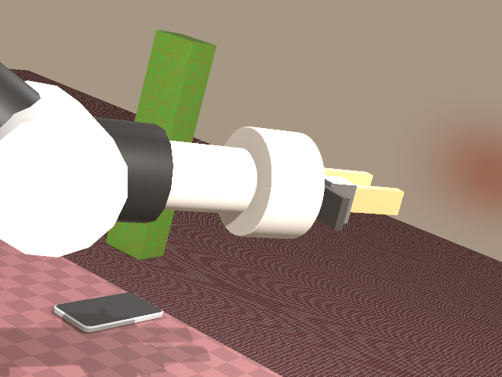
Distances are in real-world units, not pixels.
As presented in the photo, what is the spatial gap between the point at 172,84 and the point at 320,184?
2871mm

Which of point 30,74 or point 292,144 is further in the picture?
point 30,74

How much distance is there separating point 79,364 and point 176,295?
2297 millimetres

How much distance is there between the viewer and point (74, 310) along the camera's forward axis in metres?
1.11

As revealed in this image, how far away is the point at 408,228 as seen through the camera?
5.34m

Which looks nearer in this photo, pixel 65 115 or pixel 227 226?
pixel 65 115

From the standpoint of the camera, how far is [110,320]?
111.4 centimetres

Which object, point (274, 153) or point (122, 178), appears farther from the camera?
point (274, 153)

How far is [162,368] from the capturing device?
41.04 inches

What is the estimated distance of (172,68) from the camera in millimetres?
3403

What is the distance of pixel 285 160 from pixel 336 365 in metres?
2.58

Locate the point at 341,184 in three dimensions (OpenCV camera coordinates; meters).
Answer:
(0.060, -0.003, 0.593)

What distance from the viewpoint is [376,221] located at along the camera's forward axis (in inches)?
208.67

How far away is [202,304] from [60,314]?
2.19 meters

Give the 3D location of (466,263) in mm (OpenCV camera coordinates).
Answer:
(1183, 412, 4892)

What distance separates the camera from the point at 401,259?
4.61 meters

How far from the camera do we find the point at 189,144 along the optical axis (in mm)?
563
